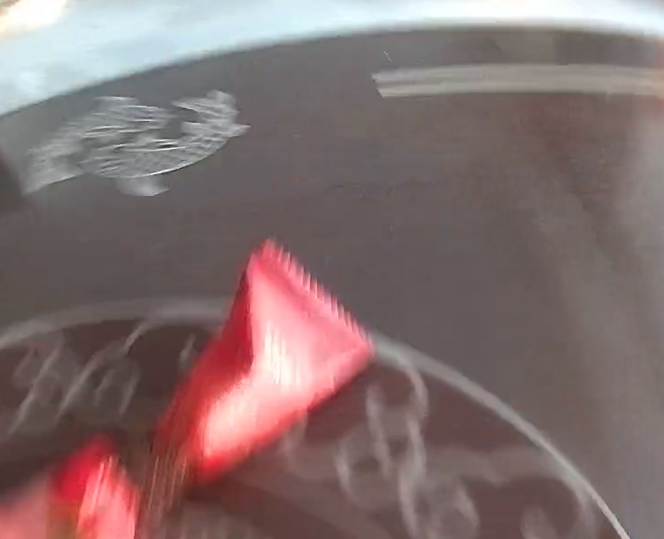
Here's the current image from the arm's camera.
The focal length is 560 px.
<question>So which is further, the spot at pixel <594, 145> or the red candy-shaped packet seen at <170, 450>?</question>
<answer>the spot at pixel <594, 145></answer>
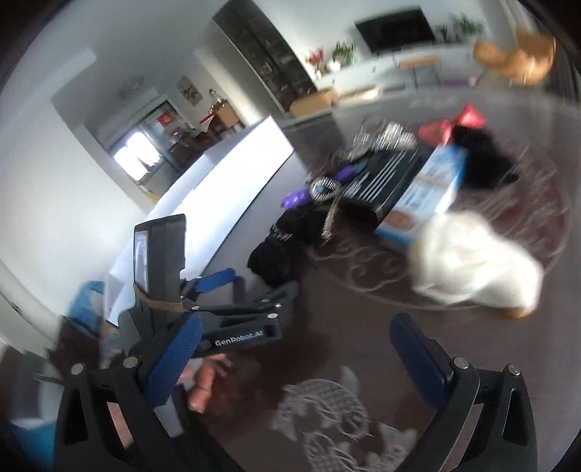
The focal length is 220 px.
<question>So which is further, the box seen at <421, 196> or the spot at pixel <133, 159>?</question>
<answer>the spot at pixel <133, 159></answer>
